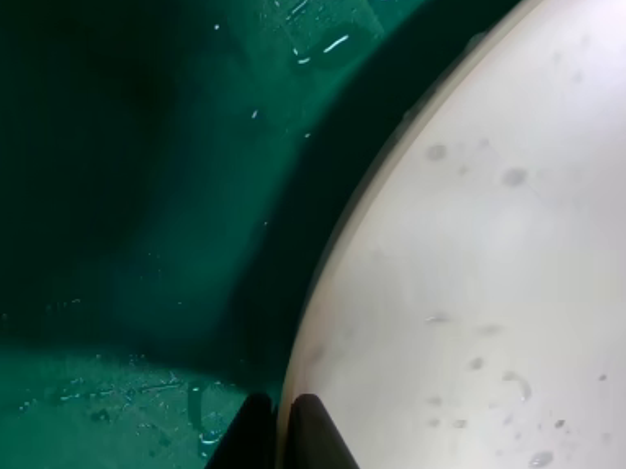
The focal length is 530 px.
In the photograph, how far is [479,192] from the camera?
10.1 cm

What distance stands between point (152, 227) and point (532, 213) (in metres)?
0.072

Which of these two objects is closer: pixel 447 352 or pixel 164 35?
pixel 164 35

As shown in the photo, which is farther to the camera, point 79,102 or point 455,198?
point 455,198

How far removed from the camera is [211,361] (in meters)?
0.099

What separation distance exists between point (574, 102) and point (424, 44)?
0.106 feet

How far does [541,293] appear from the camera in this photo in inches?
4.45

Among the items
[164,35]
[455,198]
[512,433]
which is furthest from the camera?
[512,433]

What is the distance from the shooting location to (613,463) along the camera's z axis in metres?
0.139

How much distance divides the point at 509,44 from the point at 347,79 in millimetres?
30

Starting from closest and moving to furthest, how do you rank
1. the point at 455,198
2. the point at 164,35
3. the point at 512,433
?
the point at 164,35, the point at 455,198, the point at 512,433

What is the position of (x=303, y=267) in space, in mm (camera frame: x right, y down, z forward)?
(-2, 6, 97)

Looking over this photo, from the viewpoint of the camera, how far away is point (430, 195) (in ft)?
0.322

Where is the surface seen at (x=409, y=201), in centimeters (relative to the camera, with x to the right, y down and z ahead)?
(1.7, -0.6, 9.7)

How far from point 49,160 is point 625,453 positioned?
150mm

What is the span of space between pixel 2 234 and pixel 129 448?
4.8 centimetres

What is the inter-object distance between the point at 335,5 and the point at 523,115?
40mm

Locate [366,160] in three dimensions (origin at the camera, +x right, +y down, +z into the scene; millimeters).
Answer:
(9, -13, 93)

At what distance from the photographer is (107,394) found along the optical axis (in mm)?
96

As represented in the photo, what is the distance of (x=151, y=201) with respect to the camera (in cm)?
8.5

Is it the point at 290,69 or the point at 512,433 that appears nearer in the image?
the point at 290,69

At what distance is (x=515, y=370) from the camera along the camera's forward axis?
118 mm

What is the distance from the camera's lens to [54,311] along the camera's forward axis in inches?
3.46
